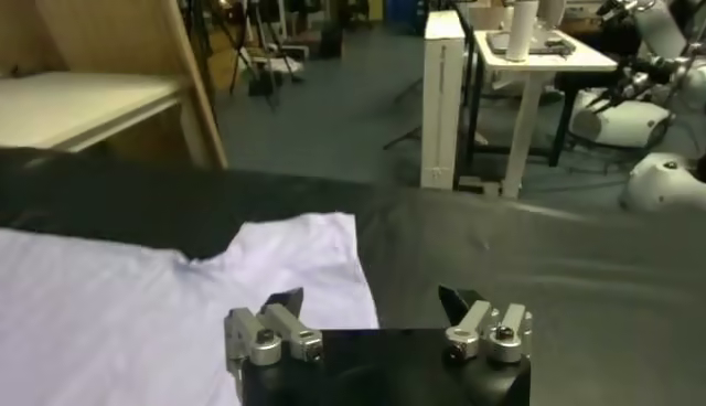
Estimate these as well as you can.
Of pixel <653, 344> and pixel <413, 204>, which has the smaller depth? pixel <653, 344>
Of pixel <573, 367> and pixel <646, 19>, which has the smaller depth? pixel <573, 367>
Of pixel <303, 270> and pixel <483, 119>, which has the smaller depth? pixel <303, 270>
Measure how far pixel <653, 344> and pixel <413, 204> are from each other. about 29.7 centimetres
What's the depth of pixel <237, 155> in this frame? about 258.4 centimetres
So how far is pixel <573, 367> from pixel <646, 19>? about 249.2 centimetres
